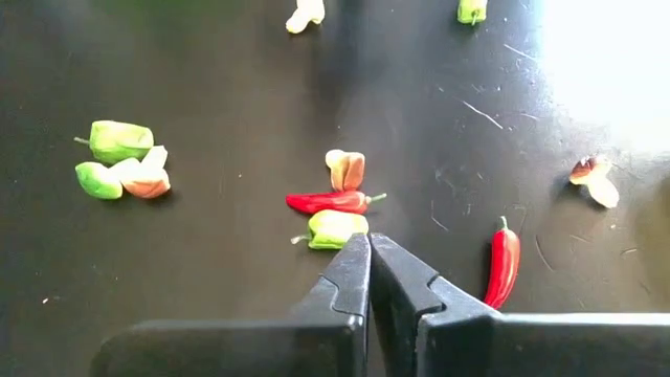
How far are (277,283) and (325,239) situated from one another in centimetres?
4.1

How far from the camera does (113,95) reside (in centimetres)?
26.8

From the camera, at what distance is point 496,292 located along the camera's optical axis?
212 millimetres

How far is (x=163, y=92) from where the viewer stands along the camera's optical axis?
0.890 feet

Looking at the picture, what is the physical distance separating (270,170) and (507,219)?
0.172m

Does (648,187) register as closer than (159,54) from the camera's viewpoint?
Yes

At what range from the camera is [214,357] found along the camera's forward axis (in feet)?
0.113

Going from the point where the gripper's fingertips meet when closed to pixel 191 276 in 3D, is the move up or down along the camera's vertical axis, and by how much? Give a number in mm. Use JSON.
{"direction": "down", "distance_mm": 36}

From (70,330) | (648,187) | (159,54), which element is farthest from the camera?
(159,54)

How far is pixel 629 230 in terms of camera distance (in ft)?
0.787

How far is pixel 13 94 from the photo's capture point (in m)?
0.265

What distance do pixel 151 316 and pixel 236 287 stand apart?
2.02 inches

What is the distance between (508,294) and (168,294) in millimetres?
214

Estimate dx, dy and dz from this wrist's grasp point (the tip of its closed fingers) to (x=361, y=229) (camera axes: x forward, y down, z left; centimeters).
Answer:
(10.7, 0.7, -0.1)

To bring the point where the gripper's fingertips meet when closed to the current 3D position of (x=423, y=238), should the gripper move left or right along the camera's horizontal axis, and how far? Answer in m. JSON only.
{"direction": "right", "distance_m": 0.044}

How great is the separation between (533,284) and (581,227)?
6.0cm

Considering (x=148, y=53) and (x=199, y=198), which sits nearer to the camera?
(x=199, y=198)

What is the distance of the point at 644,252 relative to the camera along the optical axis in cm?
23.4

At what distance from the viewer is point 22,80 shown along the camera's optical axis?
10.67 inches

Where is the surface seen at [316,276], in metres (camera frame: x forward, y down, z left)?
(0.216, 0.055, 0.017)

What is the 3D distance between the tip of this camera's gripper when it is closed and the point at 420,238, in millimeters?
129

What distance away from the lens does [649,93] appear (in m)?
0.292

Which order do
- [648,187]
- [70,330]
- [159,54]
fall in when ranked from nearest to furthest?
[70,330] → [648,187] → [159,54]

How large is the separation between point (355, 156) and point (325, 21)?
0.161 m

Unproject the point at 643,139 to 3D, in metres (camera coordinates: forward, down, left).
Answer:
(0.271, -0.040, -0.241)

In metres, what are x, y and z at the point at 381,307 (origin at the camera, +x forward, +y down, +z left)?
(0.085, 0.030, -0.010)

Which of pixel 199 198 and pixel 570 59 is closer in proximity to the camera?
pixel 199 198
